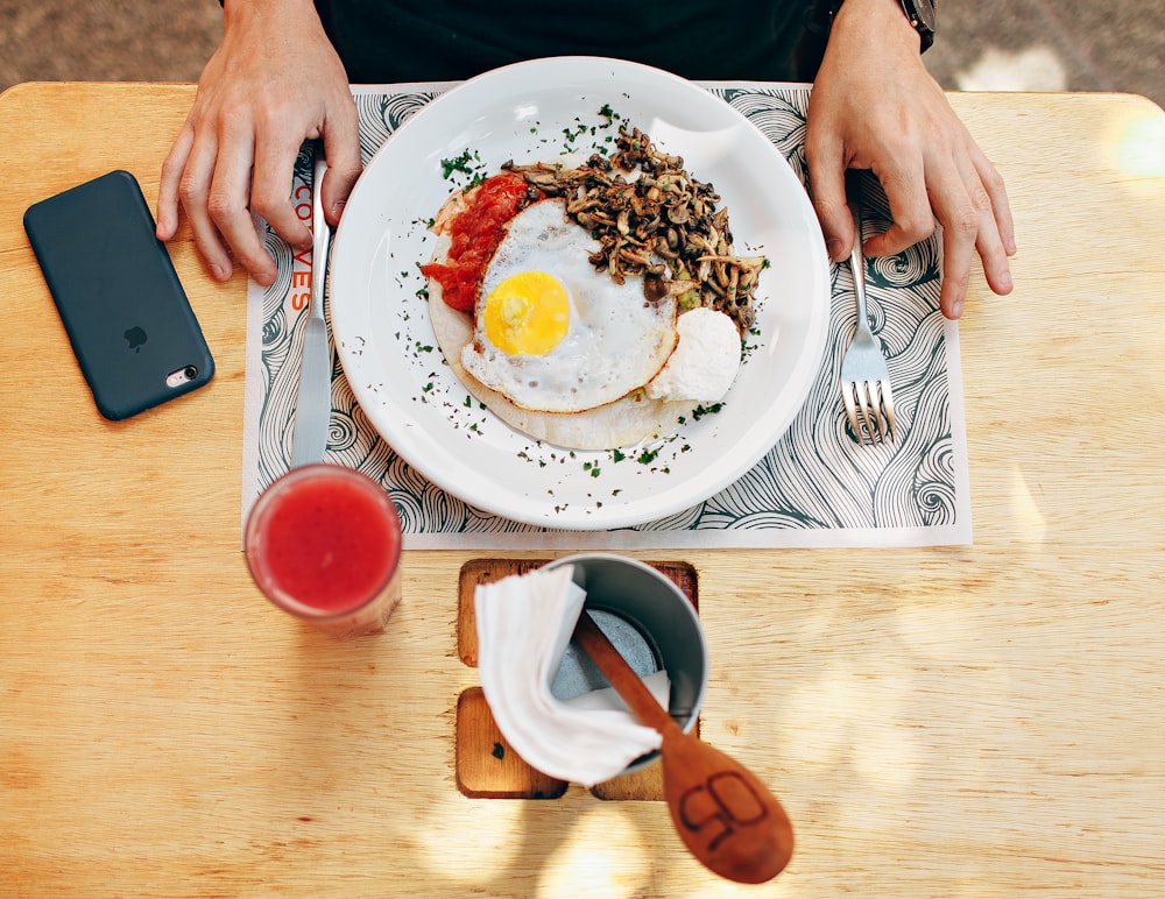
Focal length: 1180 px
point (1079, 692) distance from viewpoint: 0.68 m
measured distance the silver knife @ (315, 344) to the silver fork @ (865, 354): 0.33 m
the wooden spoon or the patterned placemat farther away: the patterned placemat
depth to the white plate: 0.73 m
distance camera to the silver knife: 0.71 m
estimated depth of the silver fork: 0.72 m
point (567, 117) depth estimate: 0.73 m
